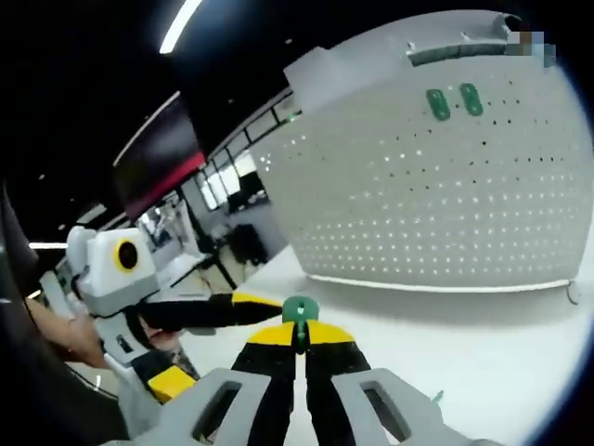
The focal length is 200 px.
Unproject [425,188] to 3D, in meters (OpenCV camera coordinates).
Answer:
(0.182, -0.061, 0.240)

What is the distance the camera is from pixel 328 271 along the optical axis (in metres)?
0.475

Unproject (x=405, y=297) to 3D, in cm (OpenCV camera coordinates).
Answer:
(20.4, 13.2, 32.9)

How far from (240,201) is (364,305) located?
9.094 feet

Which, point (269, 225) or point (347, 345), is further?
point (269, 225)

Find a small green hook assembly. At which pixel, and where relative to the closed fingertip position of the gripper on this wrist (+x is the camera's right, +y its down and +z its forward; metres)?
(299,309), offset (-0.012, -0.003, -0.006)

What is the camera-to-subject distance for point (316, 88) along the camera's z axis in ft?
7.440

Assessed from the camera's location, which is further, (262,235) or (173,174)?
(262,235)

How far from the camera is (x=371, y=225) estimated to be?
1.092 feet

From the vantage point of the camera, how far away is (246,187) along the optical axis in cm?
290.1

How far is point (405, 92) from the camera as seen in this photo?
186 millimetres

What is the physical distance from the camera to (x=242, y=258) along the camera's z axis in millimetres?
2807

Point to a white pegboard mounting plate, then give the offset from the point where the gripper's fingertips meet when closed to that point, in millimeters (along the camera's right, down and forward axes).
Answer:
(436, 186), offset (183, -117, 99)

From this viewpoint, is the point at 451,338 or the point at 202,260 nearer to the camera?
the point at 451,338

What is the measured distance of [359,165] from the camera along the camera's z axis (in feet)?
0.956

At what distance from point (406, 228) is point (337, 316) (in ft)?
0.711

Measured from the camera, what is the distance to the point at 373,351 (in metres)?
0.257

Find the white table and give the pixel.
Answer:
(492,353)

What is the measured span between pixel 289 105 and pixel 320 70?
4.376 feet

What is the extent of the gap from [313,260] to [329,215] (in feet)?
0.497
